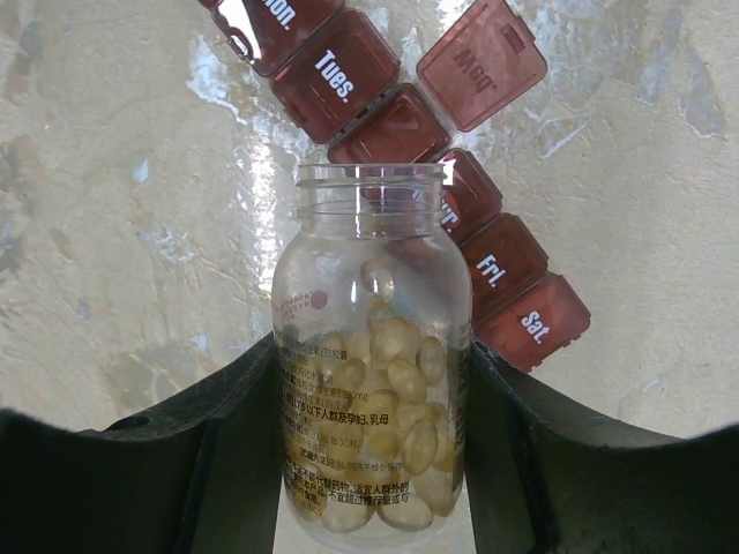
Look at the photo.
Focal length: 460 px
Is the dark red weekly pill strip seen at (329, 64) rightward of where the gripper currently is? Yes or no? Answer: No.
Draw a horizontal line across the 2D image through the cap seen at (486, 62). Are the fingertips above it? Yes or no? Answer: No.
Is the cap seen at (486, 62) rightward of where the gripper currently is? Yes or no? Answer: Yes.
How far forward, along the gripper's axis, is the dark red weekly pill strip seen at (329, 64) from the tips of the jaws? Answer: 7.0 cm.
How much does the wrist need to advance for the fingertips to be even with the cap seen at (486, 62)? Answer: 5.2 cm.
